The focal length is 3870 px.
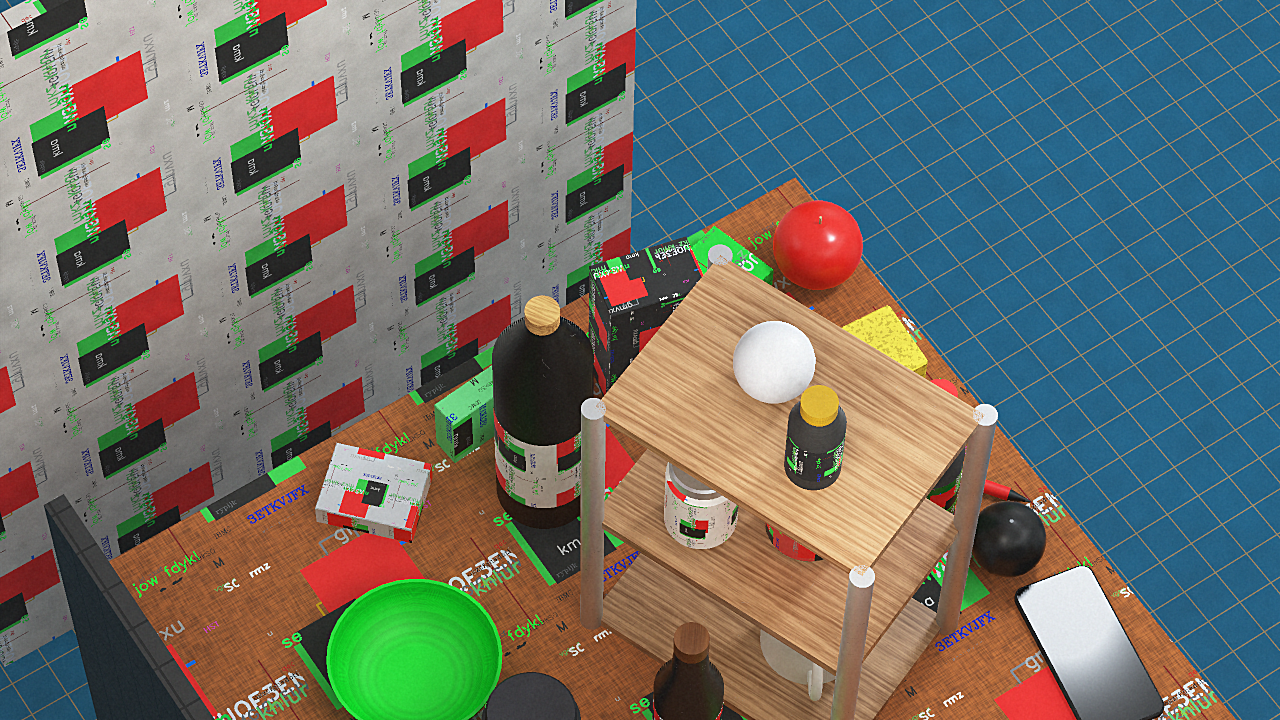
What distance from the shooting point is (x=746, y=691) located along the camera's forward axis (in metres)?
3.425

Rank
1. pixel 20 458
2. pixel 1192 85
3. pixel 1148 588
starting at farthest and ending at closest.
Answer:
pixel 1192 85, pixel 1148 588, pixel 20 458

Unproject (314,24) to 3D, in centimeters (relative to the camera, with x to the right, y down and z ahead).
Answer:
(-30.0, -31.0, 357.4)

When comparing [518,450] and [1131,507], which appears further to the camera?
[1131,507]

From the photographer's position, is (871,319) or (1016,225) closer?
(871,319)

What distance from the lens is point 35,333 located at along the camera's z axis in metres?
3.699

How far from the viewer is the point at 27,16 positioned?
331.3 cm

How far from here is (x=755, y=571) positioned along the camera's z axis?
327.7 cm

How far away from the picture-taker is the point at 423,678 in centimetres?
343.4

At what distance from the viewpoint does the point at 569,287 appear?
427.5 cm

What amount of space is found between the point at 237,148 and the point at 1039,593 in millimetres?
864

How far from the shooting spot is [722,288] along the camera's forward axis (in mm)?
3201

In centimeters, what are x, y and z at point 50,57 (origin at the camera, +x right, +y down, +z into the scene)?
(-51.3, -26.3, 337.0)

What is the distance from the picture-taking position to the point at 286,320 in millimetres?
3962

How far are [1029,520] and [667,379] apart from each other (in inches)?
18.09

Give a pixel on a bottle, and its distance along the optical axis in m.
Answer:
(540,414), 3.335 m

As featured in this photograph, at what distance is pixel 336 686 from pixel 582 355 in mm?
369

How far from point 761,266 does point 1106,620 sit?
470 millimetres
